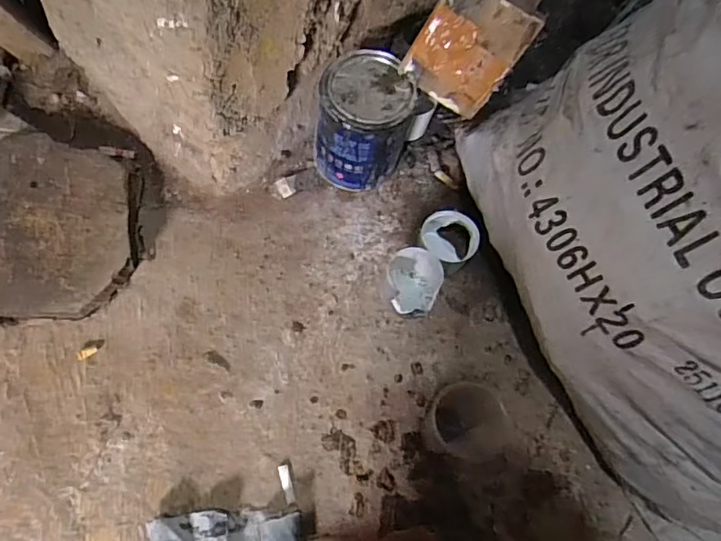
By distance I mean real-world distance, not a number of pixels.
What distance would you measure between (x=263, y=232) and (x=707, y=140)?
1.441ft

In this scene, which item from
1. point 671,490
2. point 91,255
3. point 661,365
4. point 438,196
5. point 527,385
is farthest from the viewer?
point 438,196

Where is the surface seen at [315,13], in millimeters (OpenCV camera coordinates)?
(-49, -265, 555)

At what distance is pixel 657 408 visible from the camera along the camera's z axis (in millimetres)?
459

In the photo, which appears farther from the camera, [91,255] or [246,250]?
[246,250]

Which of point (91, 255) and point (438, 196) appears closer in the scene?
point (91, 255)

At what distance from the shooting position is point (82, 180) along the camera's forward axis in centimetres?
59.7

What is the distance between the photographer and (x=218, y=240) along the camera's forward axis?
633mm

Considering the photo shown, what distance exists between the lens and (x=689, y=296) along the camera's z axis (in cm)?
39.6

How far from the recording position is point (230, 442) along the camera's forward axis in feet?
1.763

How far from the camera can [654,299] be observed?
1.355 ft

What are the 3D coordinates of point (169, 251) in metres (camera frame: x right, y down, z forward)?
(-0.229, -0.023, 0.614)

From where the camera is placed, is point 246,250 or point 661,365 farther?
point 246,250

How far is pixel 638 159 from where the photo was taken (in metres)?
0.416

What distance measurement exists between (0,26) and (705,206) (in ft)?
2.382

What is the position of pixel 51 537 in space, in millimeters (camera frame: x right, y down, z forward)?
(-292, 253, 469)

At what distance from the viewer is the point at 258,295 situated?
61.1cm

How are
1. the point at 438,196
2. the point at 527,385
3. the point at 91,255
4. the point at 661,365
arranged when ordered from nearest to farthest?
the point at 661,365 < the point at 91,255 < the point at 527,385 < the point at 438,196

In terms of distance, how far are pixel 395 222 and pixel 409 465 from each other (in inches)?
11.49

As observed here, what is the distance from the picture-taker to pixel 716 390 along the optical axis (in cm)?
41.9

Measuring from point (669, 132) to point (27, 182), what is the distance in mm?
627

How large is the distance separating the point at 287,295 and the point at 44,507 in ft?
1.072

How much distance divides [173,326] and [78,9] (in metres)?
0.377
